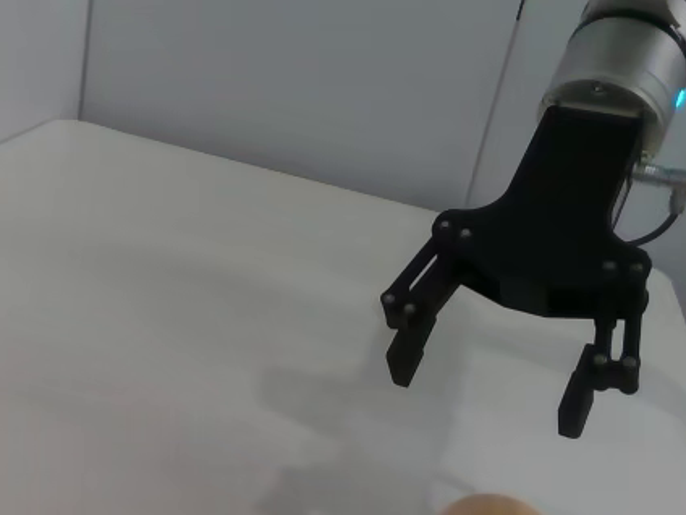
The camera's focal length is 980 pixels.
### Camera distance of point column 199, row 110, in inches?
Maybe 36.9 in.

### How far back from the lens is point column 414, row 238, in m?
0.844 m, roughly.

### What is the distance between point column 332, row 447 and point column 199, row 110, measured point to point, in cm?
I get 49.8 cm.

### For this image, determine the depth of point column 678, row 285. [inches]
Its depth is about 36.4 in.

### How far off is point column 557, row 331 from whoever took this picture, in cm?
Somewhere near 73.1 cm.

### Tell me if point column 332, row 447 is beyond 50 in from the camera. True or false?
false

